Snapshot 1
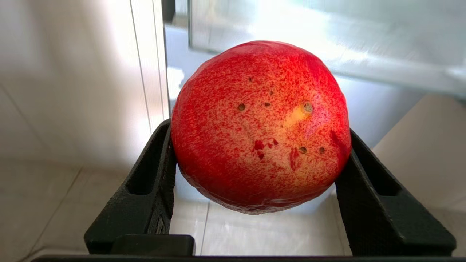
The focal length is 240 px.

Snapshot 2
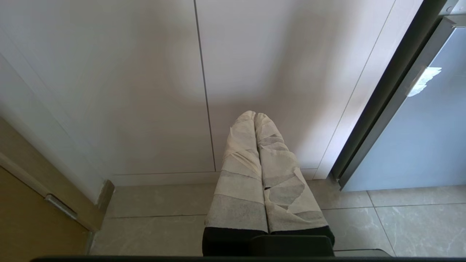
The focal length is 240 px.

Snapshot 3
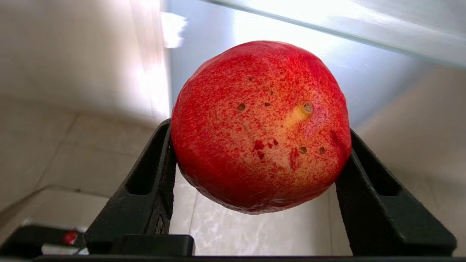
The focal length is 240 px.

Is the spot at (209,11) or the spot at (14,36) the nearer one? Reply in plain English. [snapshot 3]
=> Measured from the camera, the closer of the spot at (209,11) and the spot at (14,36) is the spot at (209,11).
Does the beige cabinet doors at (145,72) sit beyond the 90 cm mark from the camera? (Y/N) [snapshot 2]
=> N
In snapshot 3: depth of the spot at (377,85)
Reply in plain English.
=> The camera is separated from the spot at (377,85) by 60.1 cm.
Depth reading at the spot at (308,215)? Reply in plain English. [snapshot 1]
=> The distance between the camera and the spot at (308,215) comes out to 111.0 cm.
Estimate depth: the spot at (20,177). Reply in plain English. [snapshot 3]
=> The camera is separated from the spot at (20,177) by 93.4 cm.
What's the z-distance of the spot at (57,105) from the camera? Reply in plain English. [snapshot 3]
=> The distance from the camera to the spot at (57,105) is 104.5 cm.
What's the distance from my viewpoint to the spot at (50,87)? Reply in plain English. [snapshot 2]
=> Measured from the camera, the spot at (50,87) is 66.6 cm away.
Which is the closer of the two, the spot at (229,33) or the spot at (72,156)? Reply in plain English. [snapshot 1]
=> Of the two, the spot at (229,33) and the spot at (72,156), the one nearest the camera is the spot at (229,33).
